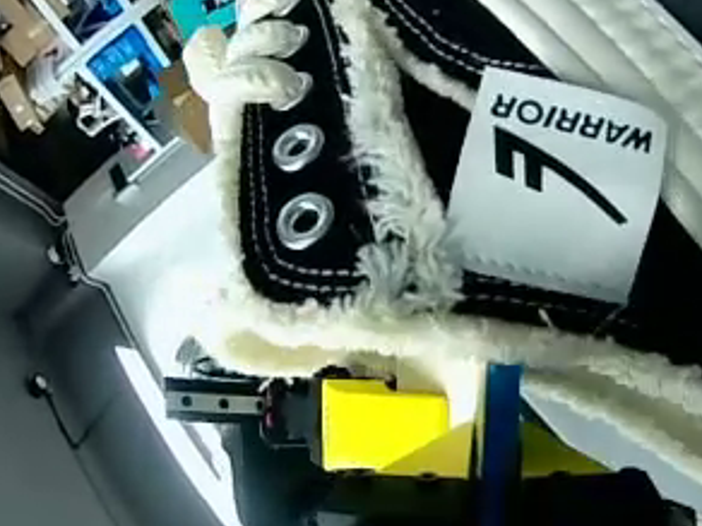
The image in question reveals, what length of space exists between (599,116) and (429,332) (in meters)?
0.049

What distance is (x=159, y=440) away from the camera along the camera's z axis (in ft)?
9.442

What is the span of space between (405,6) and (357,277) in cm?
6.2

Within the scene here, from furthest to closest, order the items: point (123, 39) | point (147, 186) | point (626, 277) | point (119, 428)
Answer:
1. point (147, 186)
2. point (119, 428)
3. point (123, 39)
4. point (626, 277)

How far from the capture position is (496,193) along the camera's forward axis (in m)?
0.085

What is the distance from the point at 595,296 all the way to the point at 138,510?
3388mm

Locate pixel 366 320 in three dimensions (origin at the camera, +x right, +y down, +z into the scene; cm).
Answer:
(0.2, 0.9, 8.2)

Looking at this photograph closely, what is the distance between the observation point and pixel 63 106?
8.708 ft

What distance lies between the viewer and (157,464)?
282.8 centimetres

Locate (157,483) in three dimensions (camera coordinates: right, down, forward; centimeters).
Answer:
(-127.8, 135.0, 278.9)

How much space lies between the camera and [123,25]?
7.510ft

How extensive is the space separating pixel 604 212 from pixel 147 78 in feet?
10.349

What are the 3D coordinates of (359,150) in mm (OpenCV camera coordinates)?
(1, -22, 96)

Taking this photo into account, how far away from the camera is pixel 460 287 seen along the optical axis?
8.2 cm

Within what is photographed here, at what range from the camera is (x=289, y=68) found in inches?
4.43

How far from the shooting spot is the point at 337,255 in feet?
0.288

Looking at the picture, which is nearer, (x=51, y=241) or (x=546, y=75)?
(x=546, y=75)

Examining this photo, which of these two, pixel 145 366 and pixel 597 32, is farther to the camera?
pixel 145 366

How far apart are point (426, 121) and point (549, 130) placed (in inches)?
1.00

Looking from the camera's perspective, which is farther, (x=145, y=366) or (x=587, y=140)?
(x=145, y=366)

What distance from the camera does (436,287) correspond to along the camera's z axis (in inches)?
3.24

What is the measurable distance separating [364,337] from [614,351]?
42mm

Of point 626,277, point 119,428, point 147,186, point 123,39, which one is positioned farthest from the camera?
point 147,186
